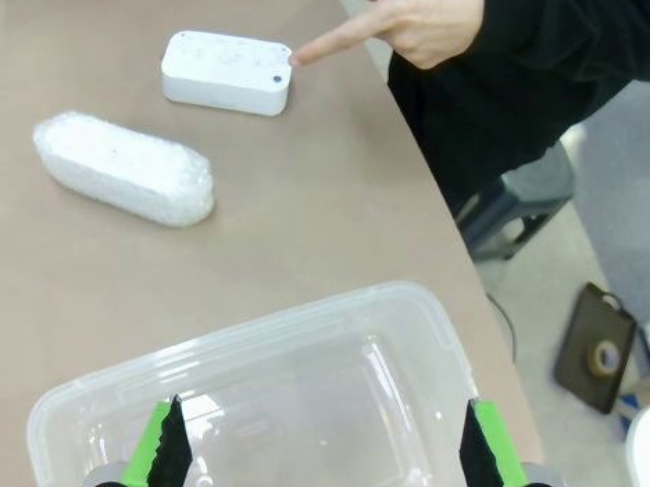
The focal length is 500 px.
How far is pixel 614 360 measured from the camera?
1497mm

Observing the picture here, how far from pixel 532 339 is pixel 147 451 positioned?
1.585m

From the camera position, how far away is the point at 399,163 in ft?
1.801

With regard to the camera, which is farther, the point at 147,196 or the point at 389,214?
the point at 389,214

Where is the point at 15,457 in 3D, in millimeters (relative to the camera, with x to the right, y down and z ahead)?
(-279, 192, 367)

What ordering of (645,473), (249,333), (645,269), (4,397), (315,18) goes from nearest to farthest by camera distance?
(249,333) → (4,397) → (645,473) → (315,18) → (645,269)

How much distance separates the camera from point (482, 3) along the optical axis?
365 mm

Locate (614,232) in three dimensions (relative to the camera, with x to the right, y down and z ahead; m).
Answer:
(1.135, -0.054, 1.755)

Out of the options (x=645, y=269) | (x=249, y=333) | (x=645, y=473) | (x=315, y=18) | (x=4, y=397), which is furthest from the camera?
(x=645, y=269)

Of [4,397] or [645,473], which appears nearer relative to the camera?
[4,397]

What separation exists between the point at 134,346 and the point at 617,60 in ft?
1.745

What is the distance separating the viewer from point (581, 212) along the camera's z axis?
1751mm

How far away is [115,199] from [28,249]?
0.107 meters

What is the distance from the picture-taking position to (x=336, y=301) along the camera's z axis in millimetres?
377

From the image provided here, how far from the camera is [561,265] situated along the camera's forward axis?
5.324 ft

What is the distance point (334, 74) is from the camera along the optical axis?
22.79 inches

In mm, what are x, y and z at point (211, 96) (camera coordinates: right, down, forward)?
(-119, -157, 512)

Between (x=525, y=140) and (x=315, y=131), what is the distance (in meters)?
0.315

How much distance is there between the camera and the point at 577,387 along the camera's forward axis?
1450 mm

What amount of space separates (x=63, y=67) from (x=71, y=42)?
0.042 meters

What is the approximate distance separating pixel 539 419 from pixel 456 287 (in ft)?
3.820

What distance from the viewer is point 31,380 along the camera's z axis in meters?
0.395
